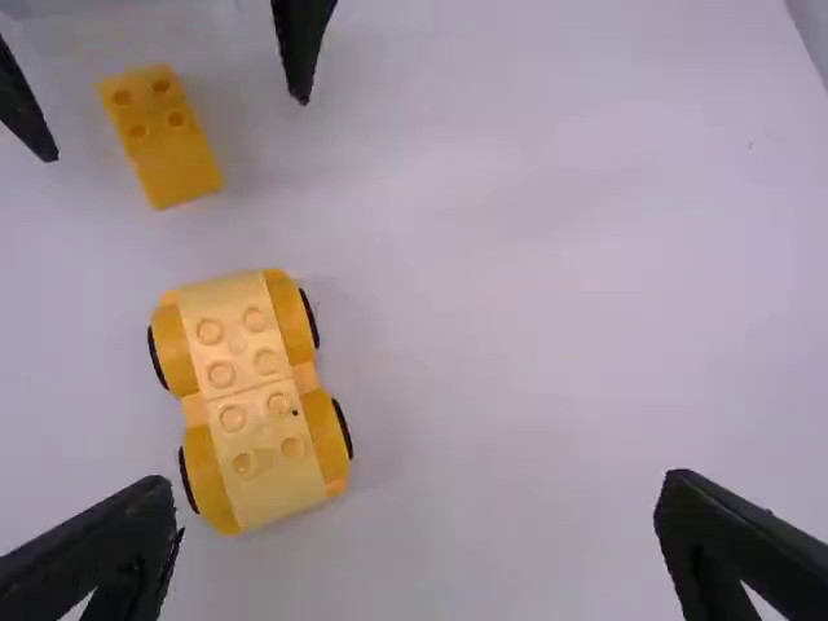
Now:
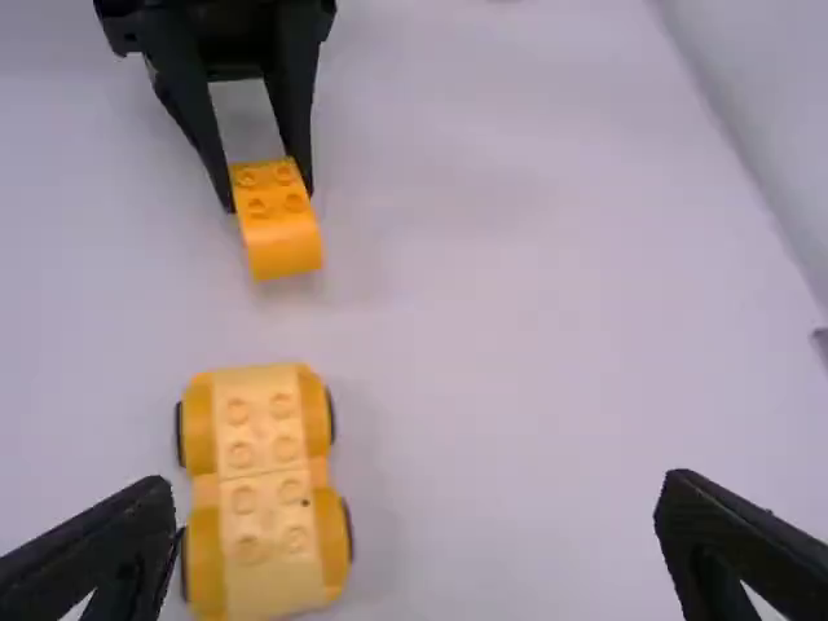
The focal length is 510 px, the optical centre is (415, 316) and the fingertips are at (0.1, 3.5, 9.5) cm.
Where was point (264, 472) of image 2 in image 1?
[248, 388]
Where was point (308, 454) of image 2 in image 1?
[291, 364]
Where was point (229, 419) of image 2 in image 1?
[203, 340]
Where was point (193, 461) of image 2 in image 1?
[175, 383]
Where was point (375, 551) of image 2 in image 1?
[374, 441]
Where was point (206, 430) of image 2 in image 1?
[182, 352]
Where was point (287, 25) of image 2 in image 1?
out of view
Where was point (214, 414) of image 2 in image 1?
[186, 337]
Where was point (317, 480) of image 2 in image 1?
[304, 387]
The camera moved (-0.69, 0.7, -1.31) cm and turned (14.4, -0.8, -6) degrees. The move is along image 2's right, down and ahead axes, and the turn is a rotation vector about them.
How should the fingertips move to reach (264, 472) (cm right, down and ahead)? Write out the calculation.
In image 1: (248, 388)
Lens distortion: small
With the camera's turn undone = (248, 388) rotated by (-14.4, 0.8, 6) degrees = (231, 506)
Parallax in y = 506 - 472 = 34 px
Pixels from centre = 506 - 316 = 190 px
Depth = (focal length * move down - pixels from centre * move ahead) / parallax = (510 * 0.7 - 190 * (-1.31)) / 34 = (357 - (-248.9)) / 34 = 605.9 / 34 = 17.8 cm
Right of the camera = (x - centre x) * depth / focal length = (264 - 415) * 17.8 / 510 = -5.3 cm
Down from the camera = (y - centre y) * depth / focal length = (472 - 316) * 17.8 / 510 = 5.4 cm
From the fingertips = (right, down, depth) - fingertips = (-5.3, 5.4, 17.8) - (0.1, 3.5, 9.5) = (-5.4, 1.9, 8.3) cm
Between the fingers? no
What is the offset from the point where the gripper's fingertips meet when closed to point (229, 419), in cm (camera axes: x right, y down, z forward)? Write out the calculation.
In image 1: (203, 340)
Lens distortion: small
With the camera's turn undone = (203, 340) rotated by (-14.4, 0.8, 6) degrees = (195, 449)
Parallax in x = 195 - 229 = -34 px
Pixels from centre = 195 - 415 = -220 px
Depth = (focal length * move right - pixels from centre * move ahead) / parallax = (510 * (-0.69) - (-220) * (-1.31)) / (-34) = (-351.9 - 288.2) / (-34) = -640.1 / (-34) = 18.8 cm
Right of the camera = (x - centre x) * depth / focal length = (229 - 415) * 18.8 / 510 = -6.9 cm
Down from the camera = (y - centre y) * depth / focal length = (419 - 316) * 18.8 / 510 = 3.8 cm
From the fingertips = (right, down, depth) - fingertips = (-6.9, 3.8, 18.8) - (0.1, 3.5, 9.5) = (-7.0, 0.3, 9.3) cm
Between the fingers? no
